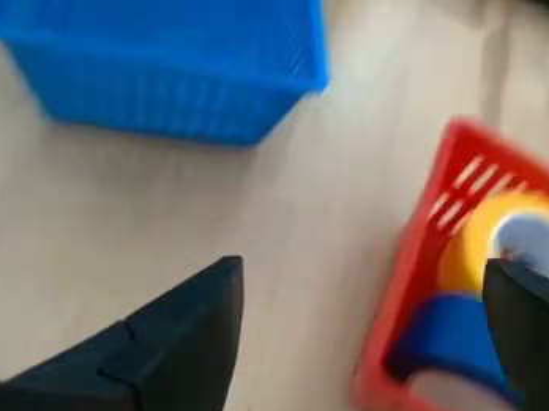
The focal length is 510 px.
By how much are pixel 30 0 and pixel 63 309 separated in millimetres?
112

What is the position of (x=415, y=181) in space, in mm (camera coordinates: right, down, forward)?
(68, -11, 241)

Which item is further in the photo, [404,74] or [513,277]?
[404,74]

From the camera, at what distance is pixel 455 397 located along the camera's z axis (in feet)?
0.535

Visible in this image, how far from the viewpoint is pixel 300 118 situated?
0.242 metres

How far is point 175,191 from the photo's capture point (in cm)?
20.8

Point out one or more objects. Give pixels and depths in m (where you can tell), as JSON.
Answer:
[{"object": "red basket", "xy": [451, 188]}, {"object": "blue basket", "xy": [160, 21], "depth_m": 0.249}]

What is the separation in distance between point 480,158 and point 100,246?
147 mm

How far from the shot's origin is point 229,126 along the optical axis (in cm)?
20.7

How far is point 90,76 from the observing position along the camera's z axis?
0.174 meters

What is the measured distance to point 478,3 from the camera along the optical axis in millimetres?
332

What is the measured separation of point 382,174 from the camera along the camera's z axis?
0.782 feet

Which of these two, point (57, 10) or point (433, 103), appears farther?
point (433, 103)

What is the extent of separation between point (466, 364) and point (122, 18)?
0.687 ft

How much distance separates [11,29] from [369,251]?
150 millimetres

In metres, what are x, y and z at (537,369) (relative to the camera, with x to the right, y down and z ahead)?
(0.044, 0.027, 0.082)

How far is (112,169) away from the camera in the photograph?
0.206 m

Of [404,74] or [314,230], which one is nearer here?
[314,230]
